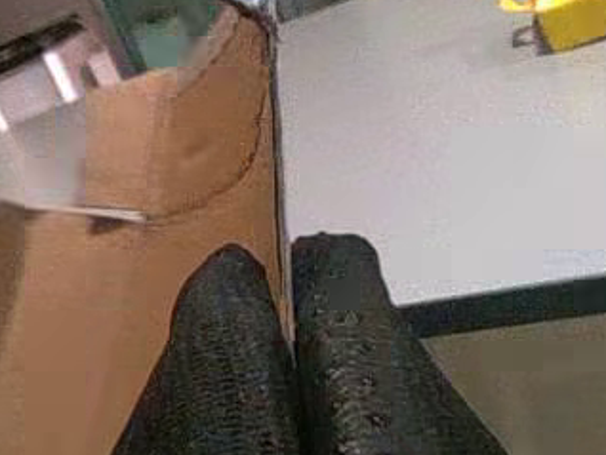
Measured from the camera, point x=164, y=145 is 7.3 in away.
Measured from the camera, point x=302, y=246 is 3.7 in away.
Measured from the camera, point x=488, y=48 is 20.9 in away.
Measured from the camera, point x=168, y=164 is 7.2 in away.
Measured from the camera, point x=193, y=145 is 6.8 in away.
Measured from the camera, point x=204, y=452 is 2.4 in away.
